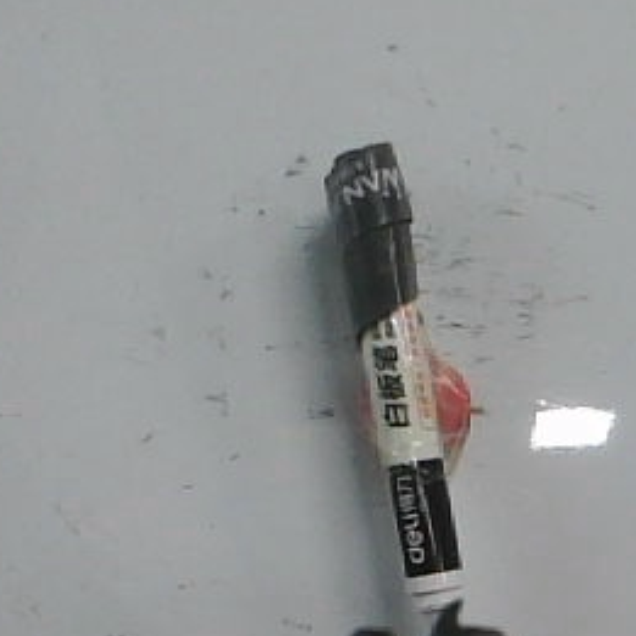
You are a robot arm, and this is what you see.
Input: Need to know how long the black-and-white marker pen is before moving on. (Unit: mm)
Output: 115 mm
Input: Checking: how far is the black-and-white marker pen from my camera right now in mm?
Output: 295 mm
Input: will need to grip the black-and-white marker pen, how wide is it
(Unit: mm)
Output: 16 mm
